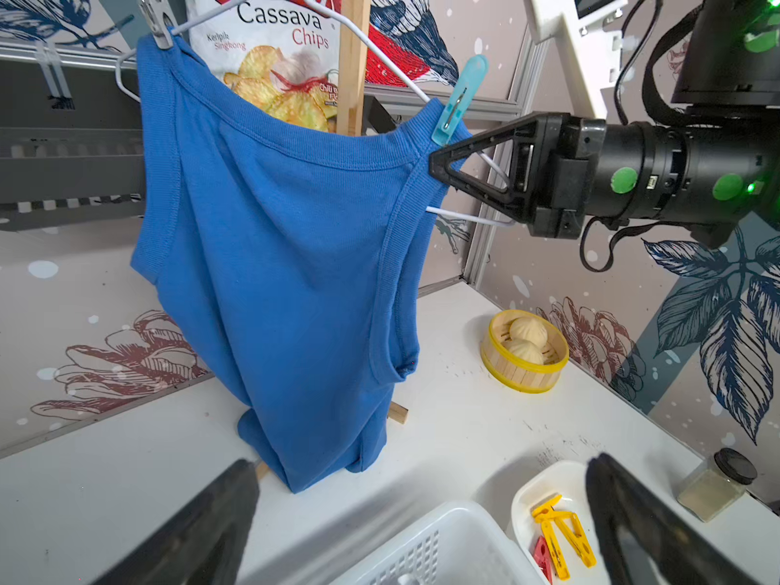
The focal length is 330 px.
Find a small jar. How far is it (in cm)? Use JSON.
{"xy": [715, 484], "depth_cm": 46.0}
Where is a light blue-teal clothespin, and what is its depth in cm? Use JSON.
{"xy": [475, 69], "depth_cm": 22.0}
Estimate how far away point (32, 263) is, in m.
0.389
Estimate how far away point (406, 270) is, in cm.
28.8
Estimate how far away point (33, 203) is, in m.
0.259
